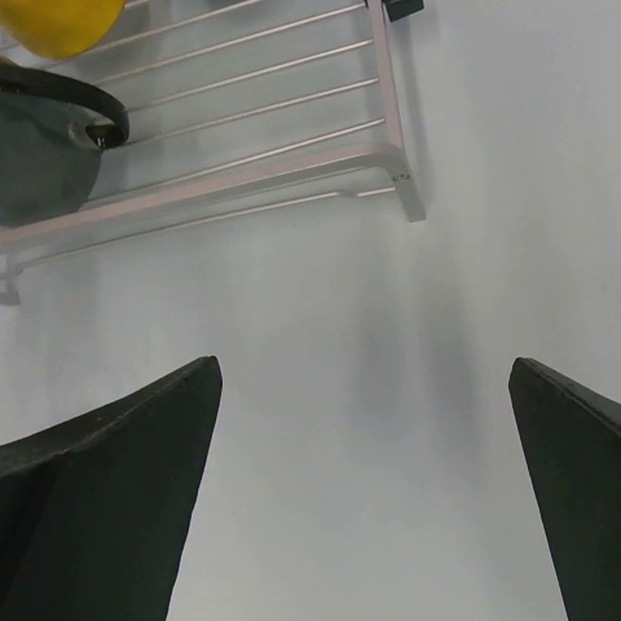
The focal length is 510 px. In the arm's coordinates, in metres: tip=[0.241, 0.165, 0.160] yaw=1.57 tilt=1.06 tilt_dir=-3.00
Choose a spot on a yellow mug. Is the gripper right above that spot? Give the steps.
Yellow mug: pixel (56, 29)
Going straight down, the gripper lands at: (433, 380)
Error right in the picture ≈ -0.206 m
Error up in the picture ≈ 0.206 m
Picture right, in the arm's axes = (cos(yaw), sin(yaw)) = (cos(1.57), sin(1.57)) = (0.001, 1.000)
Picture up, in the arm's axes = (-sin(yaw), cos(yaw)) = (-1.000, 0.001)
Move = error right × picture right + error up × picture up = -0.206 × (0.001, 1.000) + 0.206 × (-1.000, 0.001) = (-0.206, -0.206) m
Goal = tip + move = (0.241, 0.165) + (-0.206, -0.206) = (0.035, -0.041) m
Length of the move = √((-0.206)² + (-0.206)²) = 0.291 m
Lined up (within 0.02 m)? 0.291 ≥ 0.02, so no
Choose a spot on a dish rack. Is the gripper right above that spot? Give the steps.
Dish rack: pixel (211, 83)
Going straight down, the gripper lands at: (433, 380)
Error right in the picture ≈ -0.143 m
Error up in the picture ≈ 0.202 m
Picture right, in the arm's axes = (cos(yaw), sin(yaw)) = (cos(1.57), sin(1.57)) = (0.001, 1.000)
Picture up, in the arm's axes = (-sin(yaw), cos(yaw)) = (-1.000, 0.001)
Move = error right × picture right + error up × picture up = -0.143 × (0.001, 1.000) + 0.202 × (-1.000, 0.001) = (-0.202, -0.143) m
Goal = tip + move = (0.241, 0.165) + (-0.202, -0.143) = (0.039, 0.022) m
Length of the move = √((-0.202)² + (-0.143)²) = 0.247 m
Lined up (within 0.02 m)? 0.247 ≥ 0.02, so no
